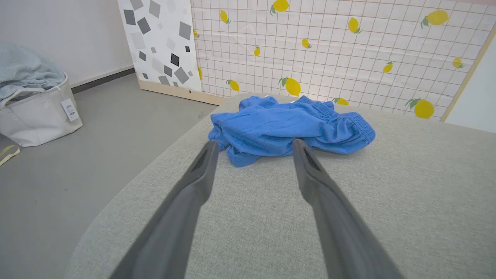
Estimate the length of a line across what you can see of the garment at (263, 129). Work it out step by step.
Physical span ≈ 23.7 cm
Endpoints: (208, 136), (362, 117)
Apparent span = √((362 − 208)² + (136 − 117)²) = 155 px
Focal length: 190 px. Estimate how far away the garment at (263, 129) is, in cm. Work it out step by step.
Distance = focal length × physical span / apparent span = 190 × 23.7 / 155 = 29.1 cm
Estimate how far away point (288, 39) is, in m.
0.888
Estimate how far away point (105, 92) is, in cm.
145.7
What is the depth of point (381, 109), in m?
0.873
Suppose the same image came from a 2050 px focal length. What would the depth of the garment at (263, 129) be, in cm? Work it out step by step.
Distance = focal length × physical span / apparent span = 2050 × 23.7 / 155 = 313.5 cm
